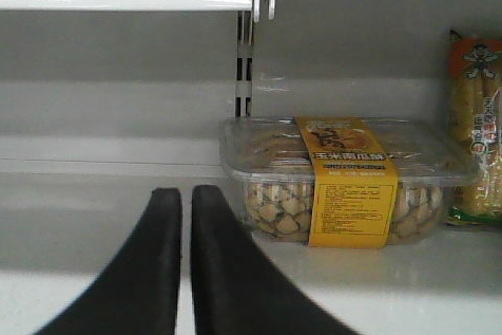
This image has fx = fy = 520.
The axial distance from the jaws to the yellow label seen at [355, 172] is 0.314 metres.
To be in line with the yellow label seen at [355, 172], the fingertips should slide 0.158 metres right.
